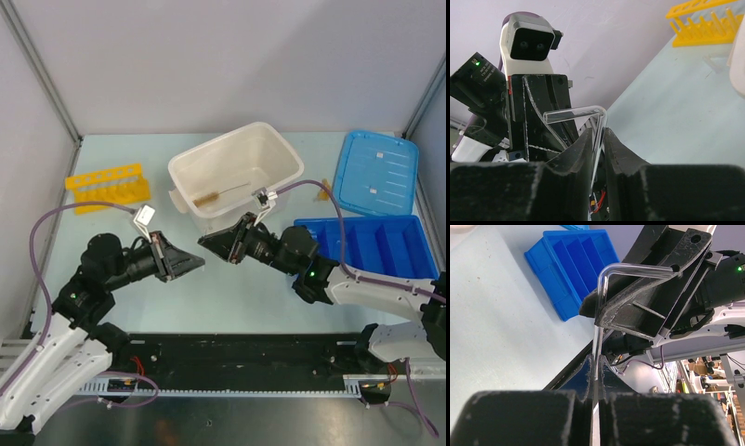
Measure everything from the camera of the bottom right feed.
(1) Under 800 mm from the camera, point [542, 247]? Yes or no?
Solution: yes
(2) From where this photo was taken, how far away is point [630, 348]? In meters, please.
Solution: roughly 0.551 m
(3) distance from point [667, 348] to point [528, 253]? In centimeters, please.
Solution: roughly 69.4 cm
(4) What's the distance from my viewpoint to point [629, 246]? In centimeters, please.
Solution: roughly 73.6 cm
